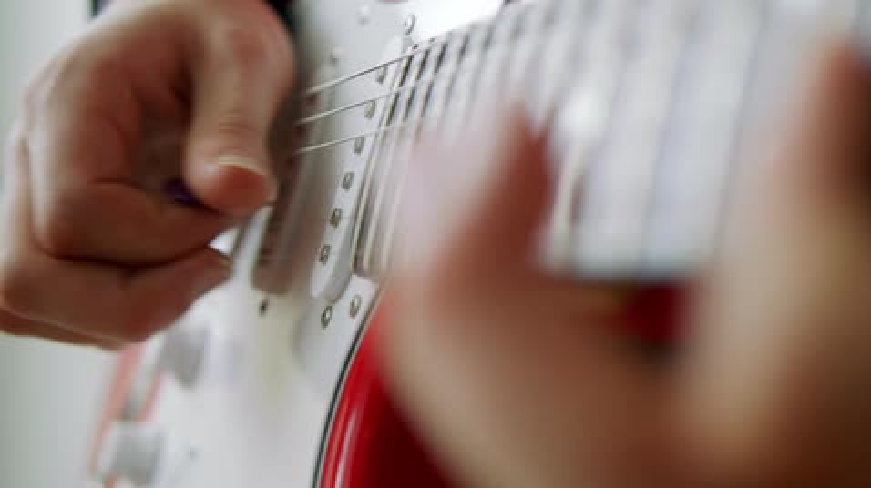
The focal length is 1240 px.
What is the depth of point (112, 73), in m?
0.329
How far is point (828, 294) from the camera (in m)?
0.153
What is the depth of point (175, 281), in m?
0.323
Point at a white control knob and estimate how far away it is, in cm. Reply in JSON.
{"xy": [132, 452], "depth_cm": 36.2}
